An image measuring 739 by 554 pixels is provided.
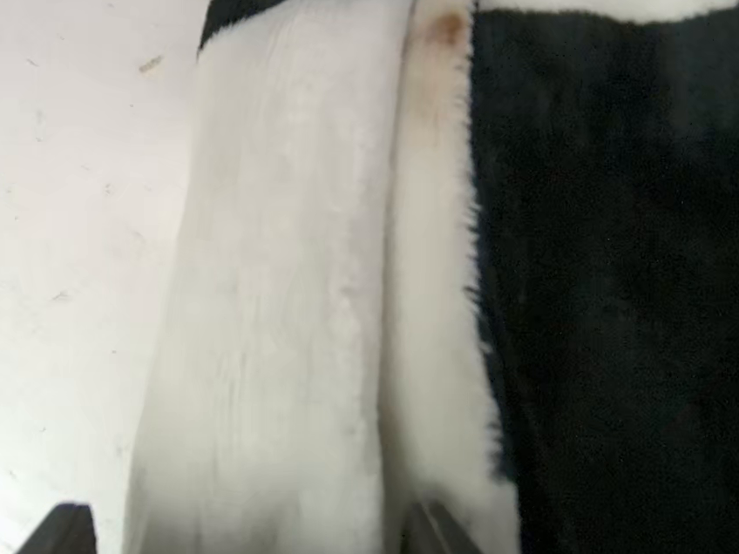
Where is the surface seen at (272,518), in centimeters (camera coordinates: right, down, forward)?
(-1.6, 3.6, 9.8)

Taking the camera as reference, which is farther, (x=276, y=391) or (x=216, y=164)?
(x=216, y=164)

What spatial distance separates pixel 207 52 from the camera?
0.131 meters

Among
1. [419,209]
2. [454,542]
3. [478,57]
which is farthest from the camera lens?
[478,57]

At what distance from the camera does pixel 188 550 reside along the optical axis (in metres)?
0.099

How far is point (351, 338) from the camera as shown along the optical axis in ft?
0.334

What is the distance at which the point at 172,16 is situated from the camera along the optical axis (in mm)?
162

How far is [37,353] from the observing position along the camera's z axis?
142 millimetres

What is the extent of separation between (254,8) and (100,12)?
6.4 centimetres

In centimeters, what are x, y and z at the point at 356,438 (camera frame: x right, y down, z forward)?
(-0.3, 2.3, 9.9)

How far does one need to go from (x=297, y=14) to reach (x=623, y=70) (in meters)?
0.080

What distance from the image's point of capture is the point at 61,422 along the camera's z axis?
0.140m

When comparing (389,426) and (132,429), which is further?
(132,429)

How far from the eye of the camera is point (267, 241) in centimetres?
11.0

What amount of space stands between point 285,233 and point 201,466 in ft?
0.134

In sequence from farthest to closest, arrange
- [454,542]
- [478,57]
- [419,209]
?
[478,57]
[419,209]
[454,542]

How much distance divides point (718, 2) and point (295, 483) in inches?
5.57

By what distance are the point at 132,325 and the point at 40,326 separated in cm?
2.5

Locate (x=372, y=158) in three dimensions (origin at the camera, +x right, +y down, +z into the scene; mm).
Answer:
(0, -22, 114)

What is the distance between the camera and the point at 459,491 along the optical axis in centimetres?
10.3

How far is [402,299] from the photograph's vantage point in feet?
0.356

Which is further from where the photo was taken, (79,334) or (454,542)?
(79,334)

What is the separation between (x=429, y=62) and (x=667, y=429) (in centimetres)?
8.6
